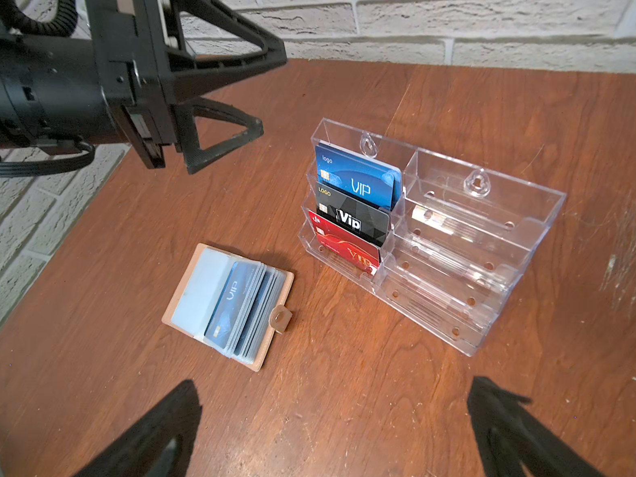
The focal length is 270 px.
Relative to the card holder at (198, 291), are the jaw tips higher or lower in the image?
lower

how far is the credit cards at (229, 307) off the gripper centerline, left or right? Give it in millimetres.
left 121 mm

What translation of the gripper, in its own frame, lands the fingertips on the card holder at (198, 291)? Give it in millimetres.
left 175 mm / down 121 mm / forward 217 mm

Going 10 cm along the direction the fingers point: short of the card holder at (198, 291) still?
yes

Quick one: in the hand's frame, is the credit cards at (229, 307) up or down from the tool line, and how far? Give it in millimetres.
down 113 mm

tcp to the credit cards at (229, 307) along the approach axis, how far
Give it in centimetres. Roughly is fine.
18 cm

